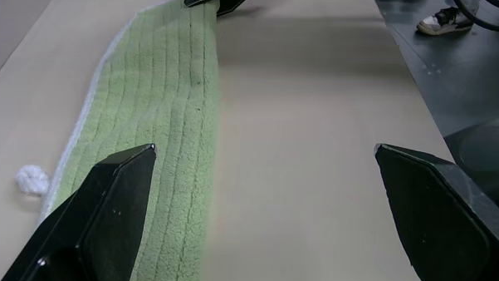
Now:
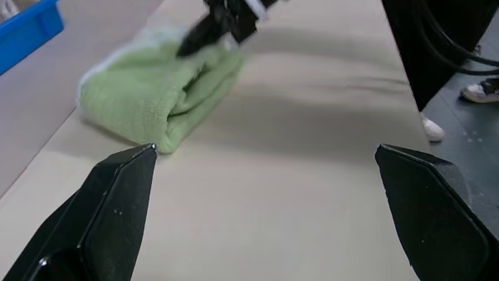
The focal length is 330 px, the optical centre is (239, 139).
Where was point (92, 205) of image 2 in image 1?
on the gripper
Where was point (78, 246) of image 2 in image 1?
on the gripper
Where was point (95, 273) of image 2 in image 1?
on the gripper
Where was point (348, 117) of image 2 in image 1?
[306, 44]
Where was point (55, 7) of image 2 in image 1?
out of view
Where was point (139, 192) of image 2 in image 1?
on the gripper
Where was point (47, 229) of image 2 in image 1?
on the gripper
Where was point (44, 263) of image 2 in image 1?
on the gripper
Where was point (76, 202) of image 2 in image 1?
on the gripper
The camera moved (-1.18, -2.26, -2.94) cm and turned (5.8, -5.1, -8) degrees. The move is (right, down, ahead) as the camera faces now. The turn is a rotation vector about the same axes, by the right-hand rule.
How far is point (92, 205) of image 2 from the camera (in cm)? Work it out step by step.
In image 1: it moves with the camera, so can't triangulate
Estimated depth ≈ 6.5 cm
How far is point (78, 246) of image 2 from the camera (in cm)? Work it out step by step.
In image 1: it moves with the camera, so can't triangulate
Estimated depth ≈ 5.7 cm
